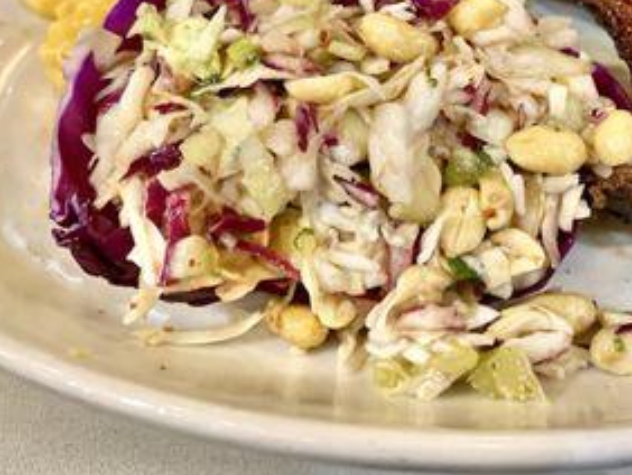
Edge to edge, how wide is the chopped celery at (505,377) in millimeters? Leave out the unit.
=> 13
